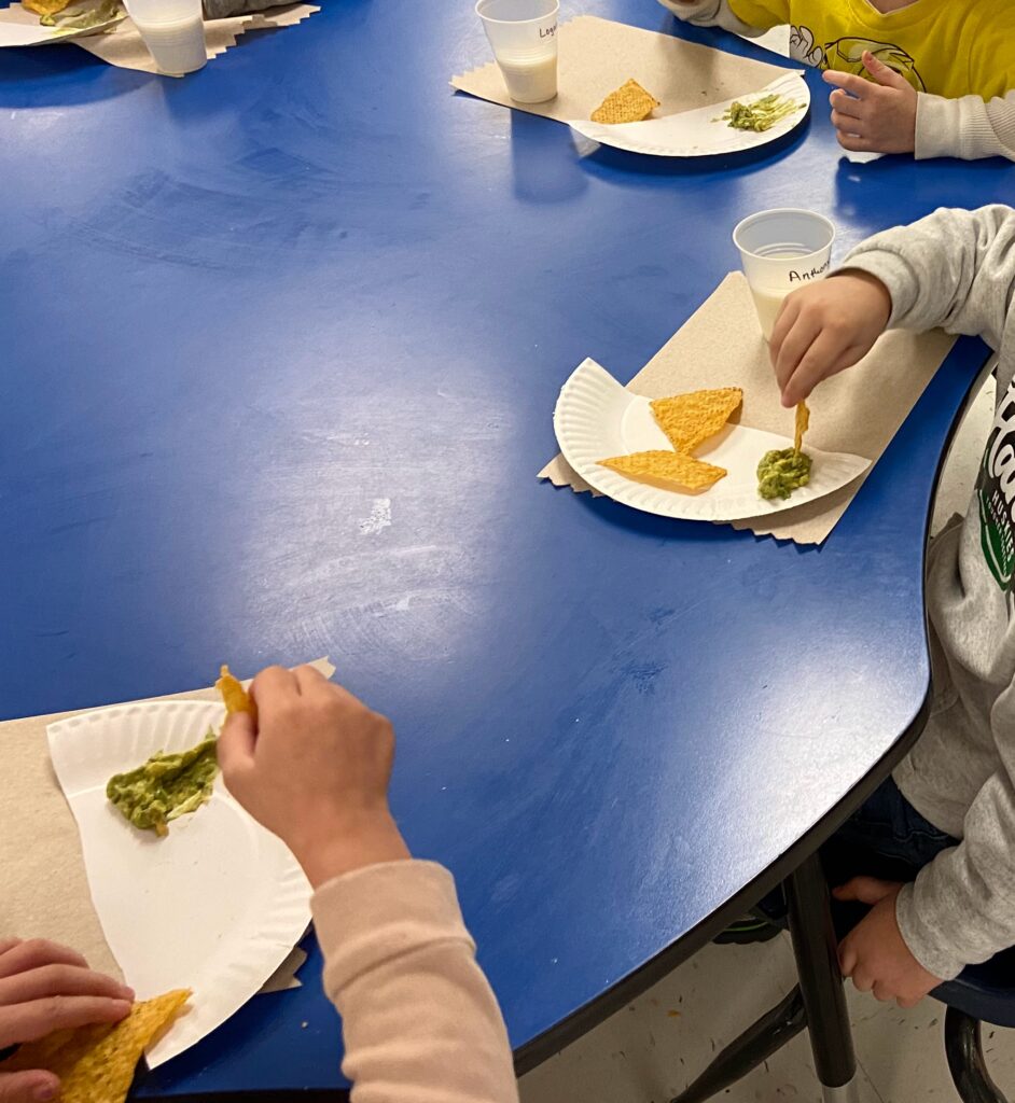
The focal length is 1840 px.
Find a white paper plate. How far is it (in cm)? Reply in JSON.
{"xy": [180, 876], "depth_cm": 97.6}
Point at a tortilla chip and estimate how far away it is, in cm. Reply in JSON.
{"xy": [666, 470], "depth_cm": 111.6}
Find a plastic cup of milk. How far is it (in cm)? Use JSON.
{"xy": [782, 256], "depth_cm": 122.6}
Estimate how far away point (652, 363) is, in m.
1.200
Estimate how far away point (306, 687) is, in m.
0.927
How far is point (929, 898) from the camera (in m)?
1.092
